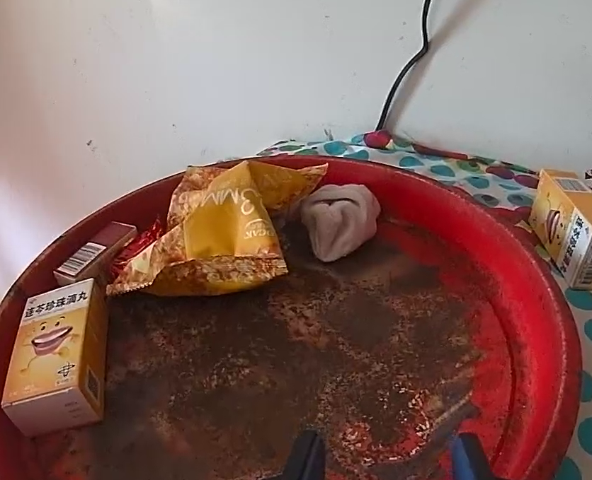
Camera distance of the yellow box seen at <54, 358>?

about 0.194m

Camera distance of the beige rolled sock seen at <341, 220>?

about 0.275m

Camera distance of the small red box seen at <93, 256>?

about 0.269m

Camera distance of the round red tray seen at <543, 291>?

about 0.196m

Camera distance of the point at <479, 270>?

about 0.261m

Camera distance of the point at <412, 111>?

about 0.426m

Say the depth of the point at <367, 86>.

about 0.432m

